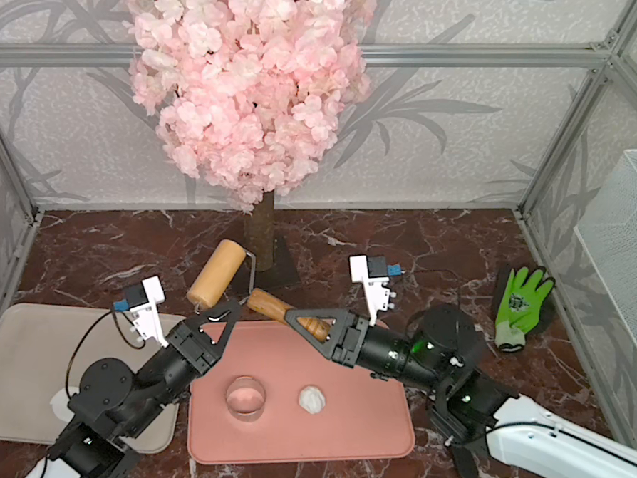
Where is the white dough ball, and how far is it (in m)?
(311, 399), 0.899 m
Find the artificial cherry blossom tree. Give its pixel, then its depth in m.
(246, 82), 0.642 m
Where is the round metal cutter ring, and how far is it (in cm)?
(245, 395), 92.7 cm
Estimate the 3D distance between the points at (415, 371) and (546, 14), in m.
0.717
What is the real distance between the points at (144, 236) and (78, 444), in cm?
65.5
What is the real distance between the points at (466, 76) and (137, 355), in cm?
82.6
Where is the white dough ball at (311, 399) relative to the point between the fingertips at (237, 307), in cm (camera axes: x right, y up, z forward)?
12.0, -18.1, 21.1
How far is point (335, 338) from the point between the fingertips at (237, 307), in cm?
13.4
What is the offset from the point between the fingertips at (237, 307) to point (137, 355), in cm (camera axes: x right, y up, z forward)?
-12.2, -5.4, -4.3
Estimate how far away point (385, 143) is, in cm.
114.5
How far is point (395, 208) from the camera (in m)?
1.242
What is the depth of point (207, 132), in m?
0.686
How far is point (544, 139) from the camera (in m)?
1.137
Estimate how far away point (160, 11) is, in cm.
59.4
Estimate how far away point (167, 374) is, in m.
0.626
